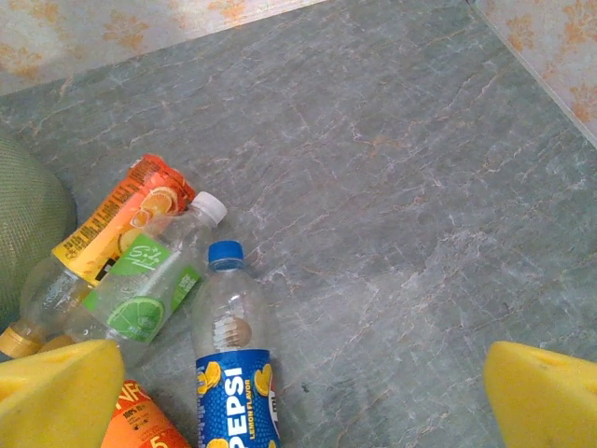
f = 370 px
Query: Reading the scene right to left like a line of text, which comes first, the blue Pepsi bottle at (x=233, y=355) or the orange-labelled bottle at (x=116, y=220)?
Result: The blue Pepsi bottle
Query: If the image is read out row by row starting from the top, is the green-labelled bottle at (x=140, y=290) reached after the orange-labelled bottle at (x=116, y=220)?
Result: Yes
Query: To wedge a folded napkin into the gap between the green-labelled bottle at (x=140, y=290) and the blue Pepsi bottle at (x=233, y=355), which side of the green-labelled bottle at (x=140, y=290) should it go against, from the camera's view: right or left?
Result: Right
